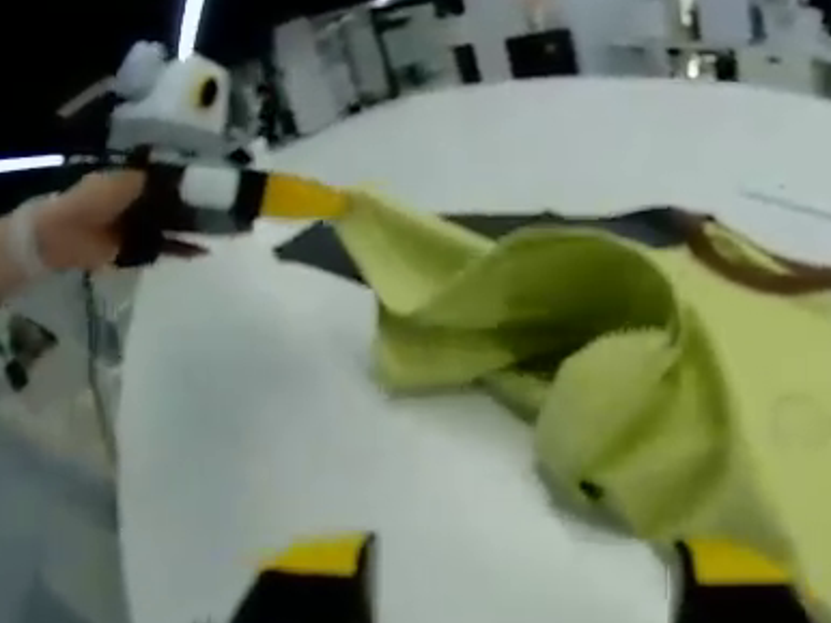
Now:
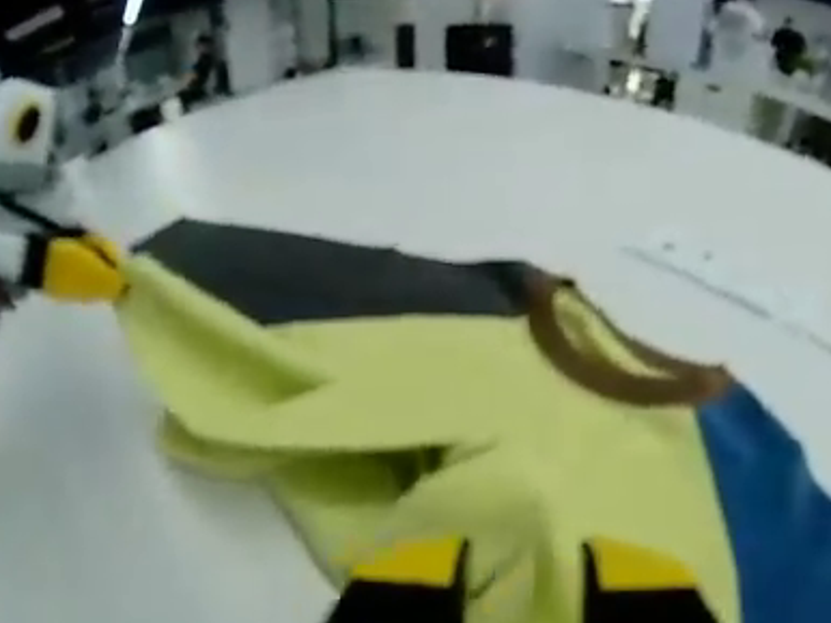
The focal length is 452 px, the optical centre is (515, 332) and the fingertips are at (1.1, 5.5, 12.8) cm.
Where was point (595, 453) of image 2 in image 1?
[762, 329]
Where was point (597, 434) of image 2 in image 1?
[762, 316]
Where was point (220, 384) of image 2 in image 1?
[449, 285]
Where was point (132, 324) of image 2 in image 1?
[354, 241]
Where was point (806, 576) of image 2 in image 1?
out of view
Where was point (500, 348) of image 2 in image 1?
[671, 267]
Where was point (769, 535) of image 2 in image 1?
out of view
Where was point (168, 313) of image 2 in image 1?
[393, 228]
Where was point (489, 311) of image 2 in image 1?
[653, 245]
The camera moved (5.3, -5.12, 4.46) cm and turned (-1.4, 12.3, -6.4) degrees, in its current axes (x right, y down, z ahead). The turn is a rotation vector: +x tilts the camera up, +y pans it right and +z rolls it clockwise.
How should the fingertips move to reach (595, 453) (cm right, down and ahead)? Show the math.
In image 1: (762, 329)
Lens distortion: large, but it has little effect on this depth
Without the rotation = (762, 329) rotated by (1.4, -12.3, 6.4) degrees = (647, 339)
Parallax in y = 339 - 453 = -114 px
Pixels from centre = 339 - 332 = 7 px
Depth = (focal length · move down - pixels from centre · move ahead) / parallax = (452 · (-5.12) - 7 · 4.46) / (-114) = (-2314.24 - 31.22) / (-114) = -2345.46 / (-114) = 20.6 cm
Right of the camera ≈ 3.7 cm
Down from the camera ≈ 5.7 cm
Offset = (right, down, depth) - fingertips = (3.7, 5.7, 20.6) - (1.1, 5.5, 12.8) = (2.6, 0.2, 7.8) cm
If I closed now, would that point be between the fingertips? no
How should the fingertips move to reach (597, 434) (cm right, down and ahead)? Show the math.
In image 1: (762, 316)
Lens distortion: large, but it has little effect on this depth
Without the rotation = (762, 316) rotated by (1.4, -12.3, 6.4) degrees = (649, 327)
Parallax in y = 327 - 434 = -107 px
Pixels from centre = 327 - 332 = -5 px
Depth = (focal length · move down - pixels from centre · move ahead) / parallax = (452 · (-5.12) - (-5) · 4.46) / (-107) = (-2314.24 - (-22.3)) / (-107) = -2291.94 / (-107) = 21.4 cm
Right of the camera ≈ 4.0 cm
Down from the camera ≈ 5.0 cm
Offset = (right, down, depth) - fingertips = (4.0, 5.0, 21.4) - (1.1, 5.5, 12.8) = (2.9, -0.5, 8.6) cm
If I closed now, would that point be between the fingertips? no
